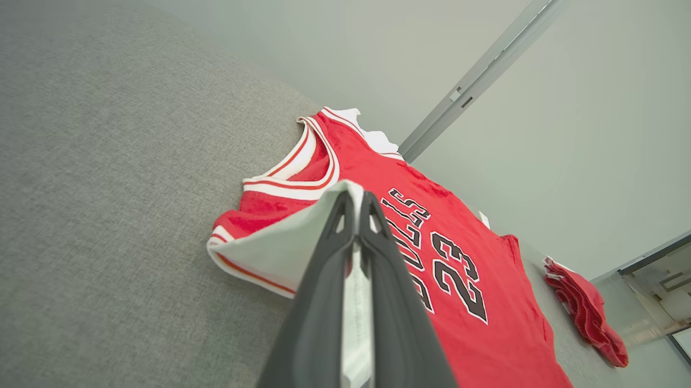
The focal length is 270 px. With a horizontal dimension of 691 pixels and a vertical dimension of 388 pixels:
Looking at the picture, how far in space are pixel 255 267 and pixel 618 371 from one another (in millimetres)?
668

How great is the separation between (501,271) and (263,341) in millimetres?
361

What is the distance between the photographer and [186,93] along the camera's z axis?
0.840 feet

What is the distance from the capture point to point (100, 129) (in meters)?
0.181

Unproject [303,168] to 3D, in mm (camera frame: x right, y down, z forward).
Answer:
(-44, -16, 274)

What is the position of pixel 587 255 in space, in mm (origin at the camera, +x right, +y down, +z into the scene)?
(950, 283, 997)

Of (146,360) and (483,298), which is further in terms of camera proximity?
(483,298)

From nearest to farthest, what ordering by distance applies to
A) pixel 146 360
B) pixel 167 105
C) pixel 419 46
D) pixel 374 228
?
pixel 374 228
pixel 146 360
pixel 167 105
pixel 419 46

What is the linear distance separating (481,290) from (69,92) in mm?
440

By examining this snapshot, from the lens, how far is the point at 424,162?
823mm

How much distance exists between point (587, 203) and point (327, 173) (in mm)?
1018

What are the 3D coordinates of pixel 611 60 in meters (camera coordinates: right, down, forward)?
(0.655, -0.306, 0.615)

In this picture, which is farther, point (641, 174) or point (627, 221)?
point (627, 221)

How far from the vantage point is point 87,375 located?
0.109 metres

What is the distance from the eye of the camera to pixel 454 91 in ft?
2.265

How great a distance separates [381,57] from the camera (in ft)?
2.150

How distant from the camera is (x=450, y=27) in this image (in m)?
0.606

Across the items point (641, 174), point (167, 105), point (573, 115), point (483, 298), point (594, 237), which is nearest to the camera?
point (167, 105)

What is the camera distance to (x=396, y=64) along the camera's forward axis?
0.662 meters

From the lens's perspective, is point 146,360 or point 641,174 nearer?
point 146,360

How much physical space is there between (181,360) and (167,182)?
0.115 metres

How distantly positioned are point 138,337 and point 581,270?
4.750 ft

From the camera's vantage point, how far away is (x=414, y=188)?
394 mm
